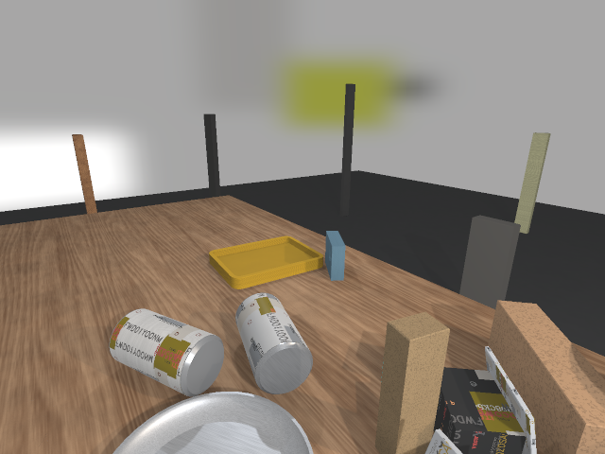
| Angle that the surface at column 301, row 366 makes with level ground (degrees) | 90° |
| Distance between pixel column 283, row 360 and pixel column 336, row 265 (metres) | 0.293 metres |
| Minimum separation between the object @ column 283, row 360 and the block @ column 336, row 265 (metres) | 0.178 metres |
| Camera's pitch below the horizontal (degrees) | 18° |
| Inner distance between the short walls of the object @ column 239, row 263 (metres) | 0.184 metres |
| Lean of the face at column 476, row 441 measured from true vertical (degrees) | 0° |
